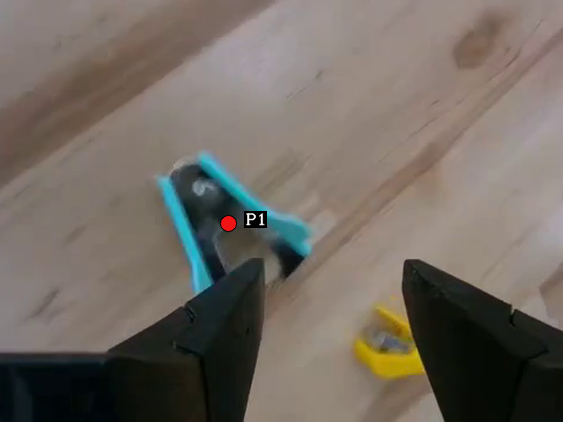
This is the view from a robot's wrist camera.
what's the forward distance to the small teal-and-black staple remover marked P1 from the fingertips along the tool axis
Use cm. 3.4
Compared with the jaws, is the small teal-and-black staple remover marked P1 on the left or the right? left
